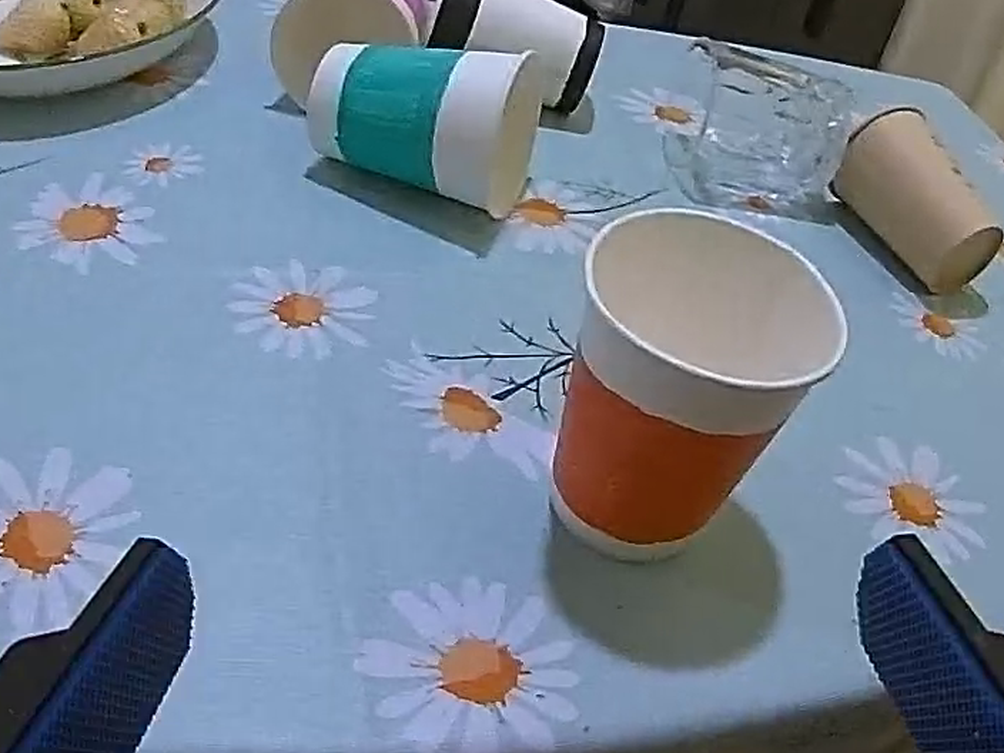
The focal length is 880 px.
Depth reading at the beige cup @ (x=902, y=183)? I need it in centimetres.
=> 42.8 cm
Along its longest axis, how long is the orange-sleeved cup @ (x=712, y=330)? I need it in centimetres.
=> 10.1 cm
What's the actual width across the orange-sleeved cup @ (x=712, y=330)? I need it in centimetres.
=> 5.9 cm
